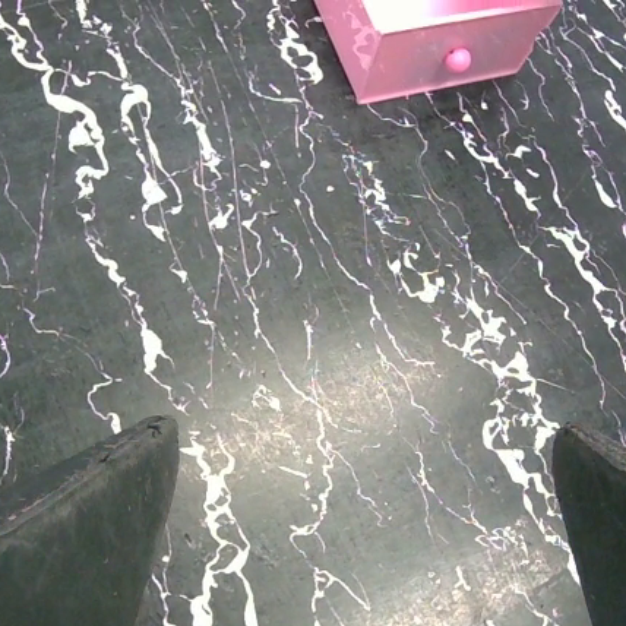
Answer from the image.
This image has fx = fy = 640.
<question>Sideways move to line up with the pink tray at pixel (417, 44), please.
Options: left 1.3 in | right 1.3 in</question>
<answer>right 1.3 in</answer>
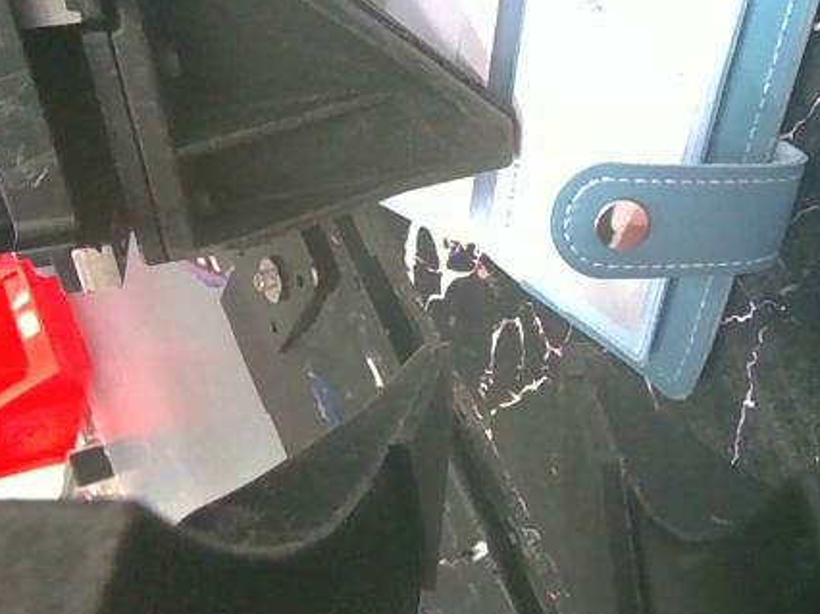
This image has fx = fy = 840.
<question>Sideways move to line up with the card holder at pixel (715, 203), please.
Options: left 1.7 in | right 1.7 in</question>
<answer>right 1.7 in</answer>
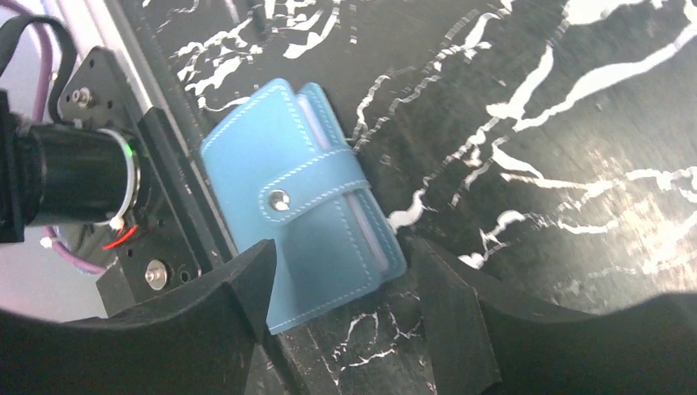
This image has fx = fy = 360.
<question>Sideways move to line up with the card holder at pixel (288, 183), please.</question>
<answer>left 0.7 in</answer>
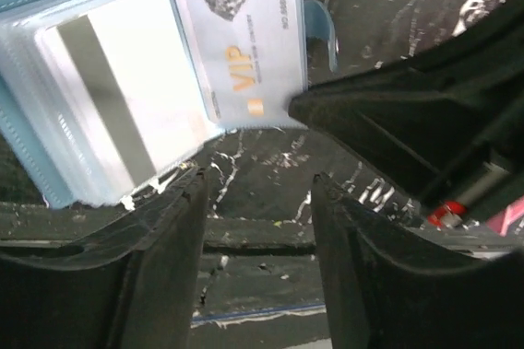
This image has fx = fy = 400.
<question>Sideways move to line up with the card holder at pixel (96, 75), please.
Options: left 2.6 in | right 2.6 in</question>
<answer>left 2.6 in</answer>
